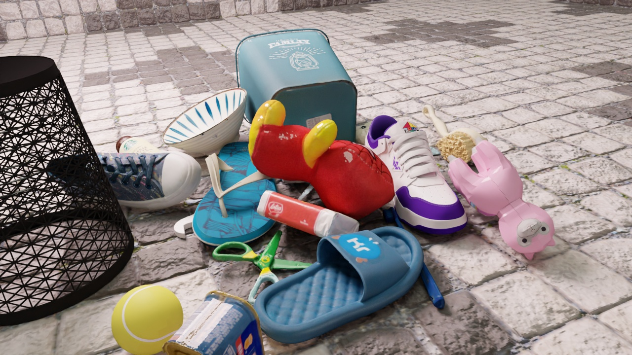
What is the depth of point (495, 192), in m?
0.540
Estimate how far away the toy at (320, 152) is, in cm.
62.5
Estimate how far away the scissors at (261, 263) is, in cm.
53.6
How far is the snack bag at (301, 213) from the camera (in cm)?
58.1
